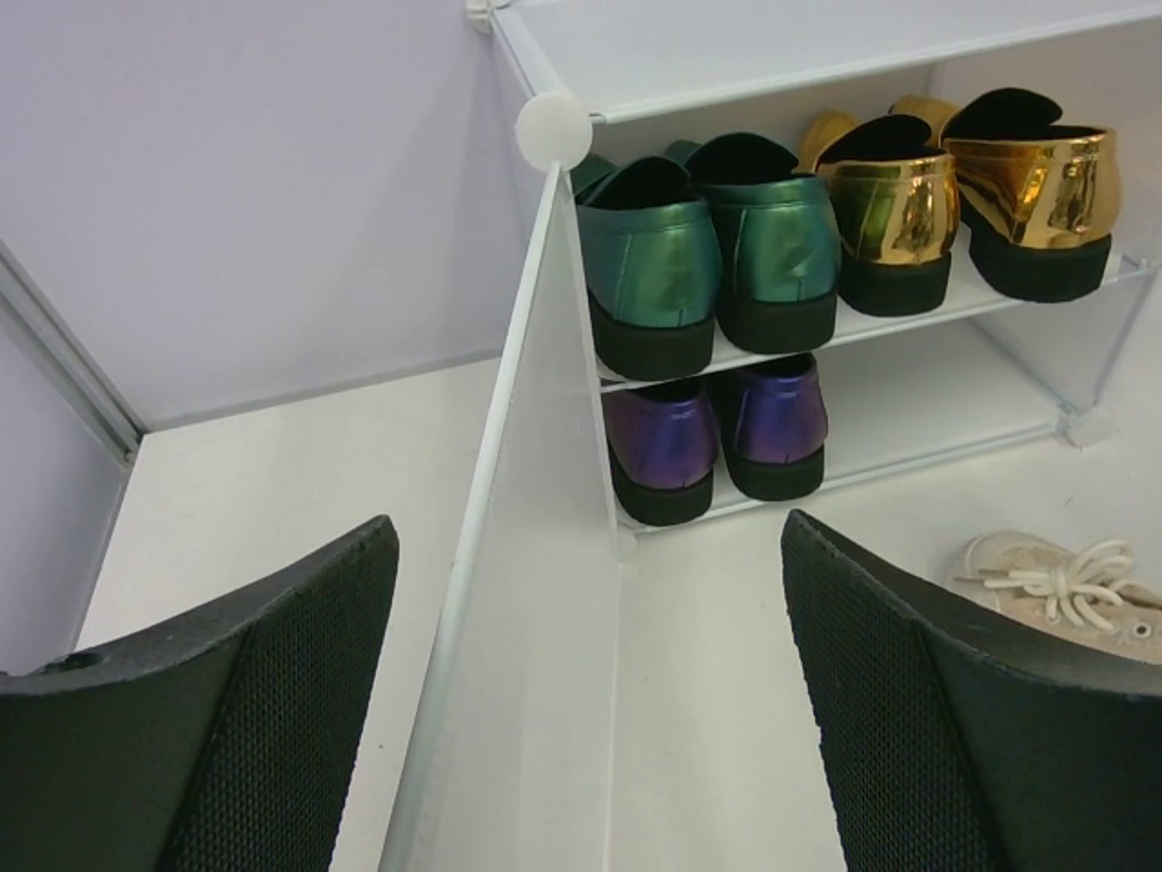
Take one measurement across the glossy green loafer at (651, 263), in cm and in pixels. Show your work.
Actual size ≈ 14.1 cm
Edge pixels: (638, 161), (667, 379)
Size in the image = √((667 − 638)² + (379 − 161)²) = 220 px
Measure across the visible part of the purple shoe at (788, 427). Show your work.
Actual size ≈ 7.6 cm
Edge pixels: (723, 441), (826, 420)
Size in the image = √((826 − 723)² + (441 − 420)²) = 105 px
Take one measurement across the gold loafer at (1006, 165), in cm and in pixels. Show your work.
Actual size ≈ 14.6 cm
Edge pixels: (1001, 89), (1017, 298)
Size in the image = √((1017 − 1001)² + (298 − 89)²) = 210 px
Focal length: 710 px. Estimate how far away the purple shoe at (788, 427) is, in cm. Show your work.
Depth = focal length × actual size / size in the image = 710 × 7.6 / 105 = 51.4 cm
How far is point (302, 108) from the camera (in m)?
0.572
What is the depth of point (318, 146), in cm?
59.3
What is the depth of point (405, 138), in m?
0.605
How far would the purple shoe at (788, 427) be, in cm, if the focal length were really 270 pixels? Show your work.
Depth = focal length × actual size / size in the image = 270 × 7.6 / 105 = 19.5 cm
